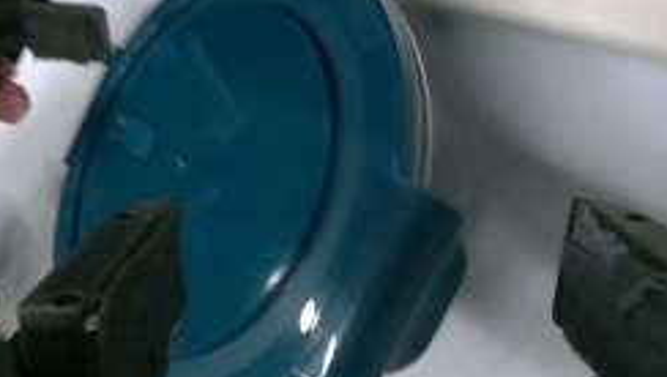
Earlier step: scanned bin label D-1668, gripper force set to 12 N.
Please tell me the depth of the container at (239, 157) as seen from the camera. (in centimetres)
=> It's roughly 16.0 centimeters from the lens.
What distance separates the spot at pixel (474, 307) from the camera? (in centimetres)
=> Roughly 18.2 centimeters.
Depth to the spot at pixel (261, 334), please. (in centimetres)
=> 14.0 centimeters.
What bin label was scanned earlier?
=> The scanned bin label was D-1668.
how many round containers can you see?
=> There is one round container.
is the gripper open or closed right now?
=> Open, jaws apart
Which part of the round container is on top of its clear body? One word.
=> Lid
Farther one, the spot at pixel (203, 58) or the spot at pixel (58, 64)?
=> The spot at pixel (58, 64) is farther.
